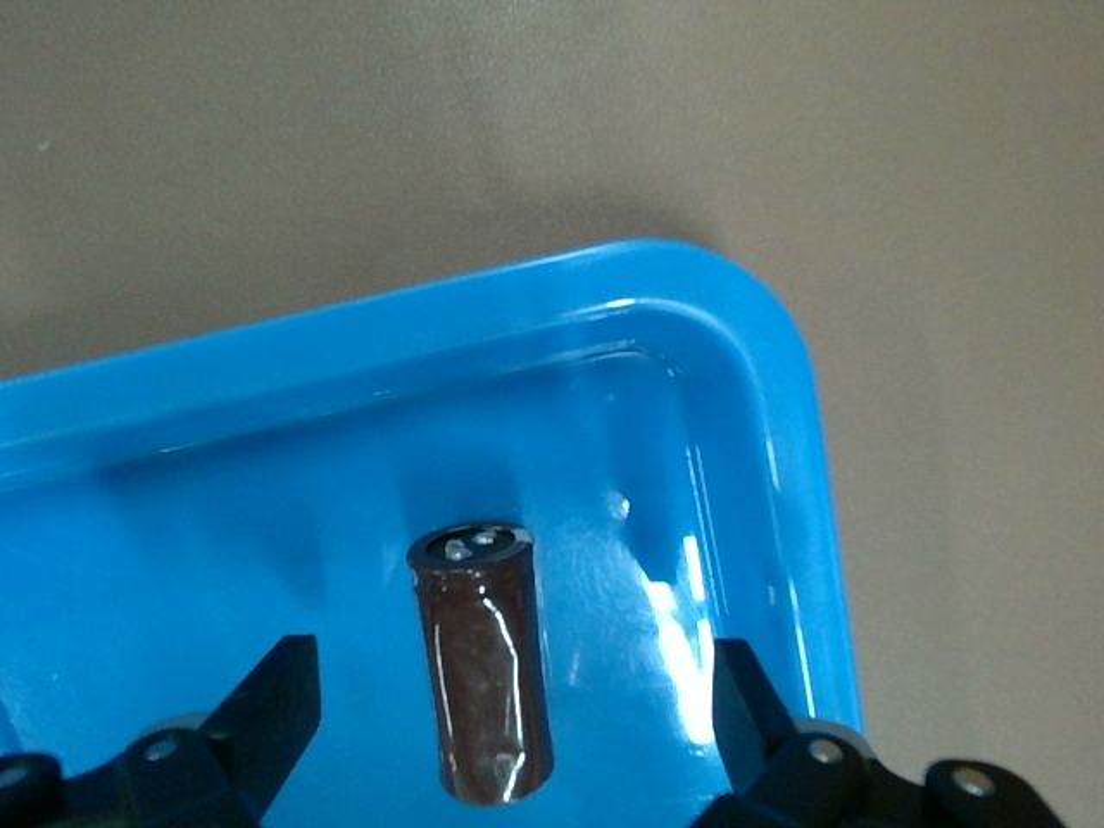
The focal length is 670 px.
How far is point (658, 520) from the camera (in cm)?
17.3
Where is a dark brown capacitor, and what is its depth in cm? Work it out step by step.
Location: (483, 682)
Edges: (430, 673), (543, 657)
Apparent size = √((543 - 430)² + (673 - 657)²) = 114 px
Physical size ≈ 2.6 cm
Distance = focal length · physical size / apparent size = 670 · 2.6 / 114 = 15.3 cm
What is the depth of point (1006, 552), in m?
0.18
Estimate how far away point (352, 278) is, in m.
0.16
